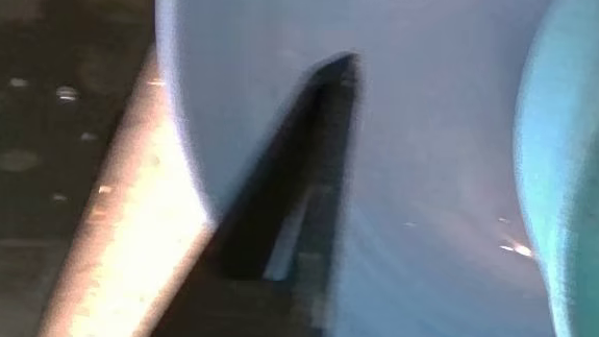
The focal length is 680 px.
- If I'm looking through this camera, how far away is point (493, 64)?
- 15.2 centimeters
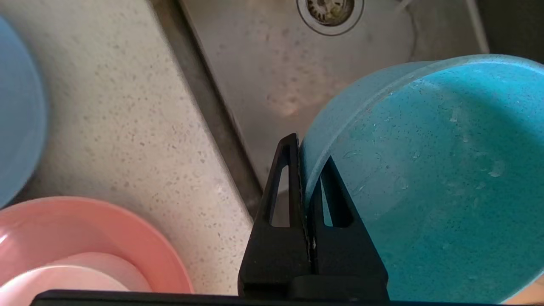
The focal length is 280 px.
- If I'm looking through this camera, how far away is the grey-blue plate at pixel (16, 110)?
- 21.5 centimeters
